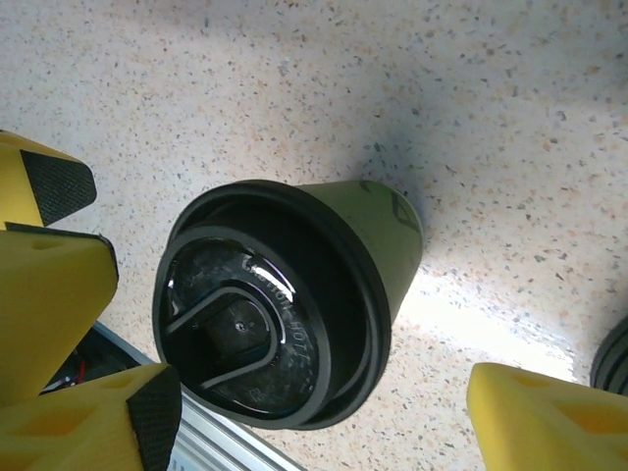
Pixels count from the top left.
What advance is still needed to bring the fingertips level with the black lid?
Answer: Approx. 2.0 cm.
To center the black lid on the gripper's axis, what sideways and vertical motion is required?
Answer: 1.6 cm left and 0.4 cm up.
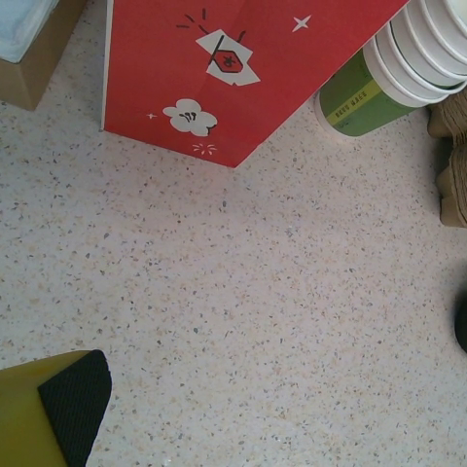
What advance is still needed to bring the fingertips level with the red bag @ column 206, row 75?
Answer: Approx. 16.7 cm.
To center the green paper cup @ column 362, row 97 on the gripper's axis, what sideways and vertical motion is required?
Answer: 5.8 cm right and 3.0 cm up.
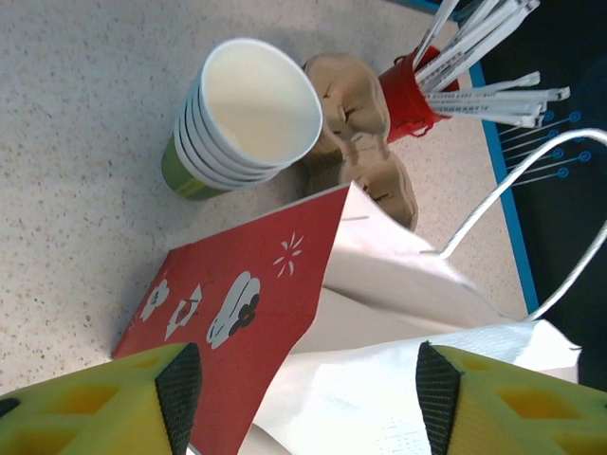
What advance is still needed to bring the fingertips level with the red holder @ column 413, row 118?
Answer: Approx. 41.1 cm.
